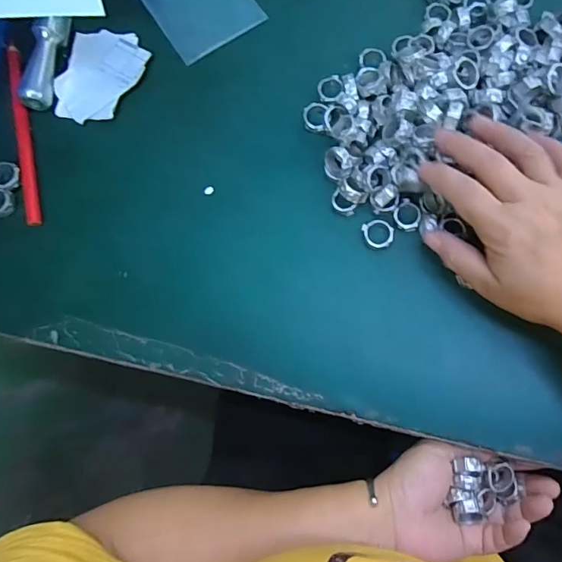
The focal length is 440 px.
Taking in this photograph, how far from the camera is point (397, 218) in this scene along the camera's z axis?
322 mm

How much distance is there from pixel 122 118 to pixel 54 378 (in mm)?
949

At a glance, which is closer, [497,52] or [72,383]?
[497,52]

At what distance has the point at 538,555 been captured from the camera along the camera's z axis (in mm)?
342

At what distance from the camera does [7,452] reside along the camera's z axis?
47.01 inches

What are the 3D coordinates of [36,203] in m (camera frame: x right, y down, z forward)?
(-0.183, -0.059, 0.378)

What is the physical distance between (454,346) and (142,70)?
0.331 metres

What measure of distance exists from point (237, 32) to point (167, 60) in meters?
0.062

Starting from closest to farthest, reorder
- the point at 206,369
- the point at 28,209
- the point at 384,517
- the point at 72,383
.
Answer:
the point at 384,517
the point at 206,369
the point at 28,209
the point at 72,383

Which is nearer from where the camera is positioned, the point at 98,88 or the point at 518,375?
the point at 518,375

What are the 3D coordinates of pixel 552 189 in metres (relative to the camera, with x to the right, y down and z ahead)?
(0.172, -0.058, 0.253)

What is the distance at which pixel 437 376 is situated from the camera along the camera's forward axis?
0.987ft

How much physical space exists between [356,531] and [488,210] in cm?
22.6

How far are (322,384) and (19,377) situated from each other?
1022 mm

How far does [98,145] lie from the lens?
1.248 ft

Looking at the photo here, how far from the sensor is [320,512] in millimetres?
296

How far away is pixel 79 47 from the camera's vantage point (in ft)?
1.314

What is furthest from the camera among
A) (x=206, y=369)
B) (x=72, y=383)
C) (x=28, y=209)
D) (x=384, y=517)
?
(x=72, y=383)

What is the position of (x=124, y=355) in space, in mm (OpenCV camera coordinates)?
(-110, 54, 343)

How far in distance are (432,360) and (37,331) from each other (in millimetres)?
291

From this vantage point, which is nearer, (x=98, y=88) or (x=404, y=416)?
(x=404, y=416)

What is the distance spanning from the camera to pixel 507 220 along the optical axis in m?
0.249

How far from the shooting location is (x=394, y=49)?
1.149 ft
